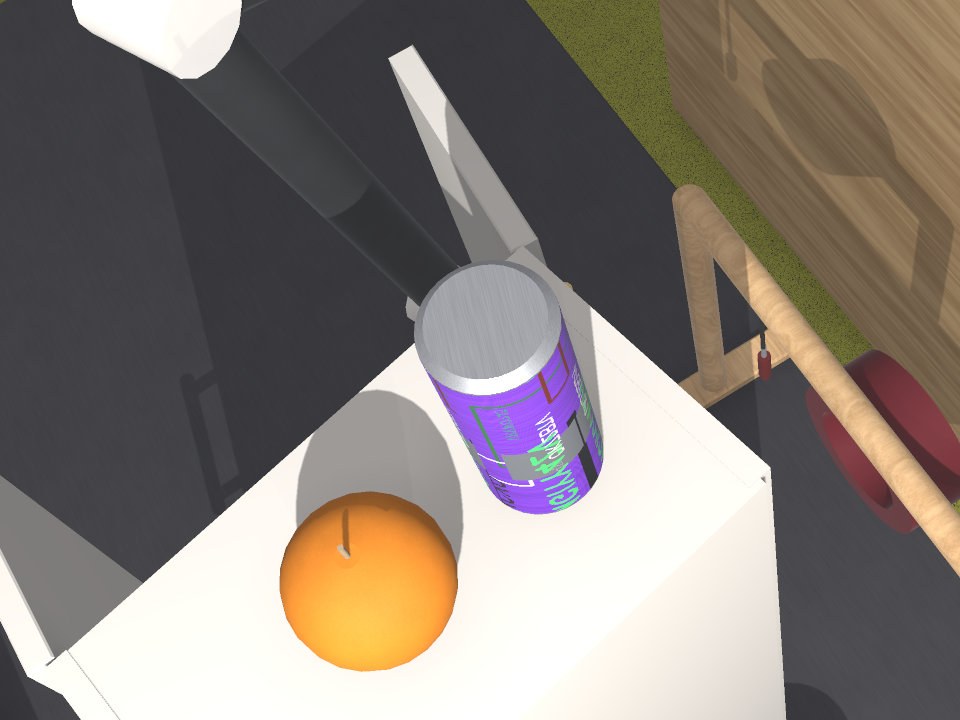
* **the plug located at (764, 364) distance from viewpoint:** 110cm
* **real distance the can located at (511, 384) to the plug located at (764, 364):** 60cm
* **further back: the can located at (511, 384) or pixel (930, 417):** pixel (930, 417)
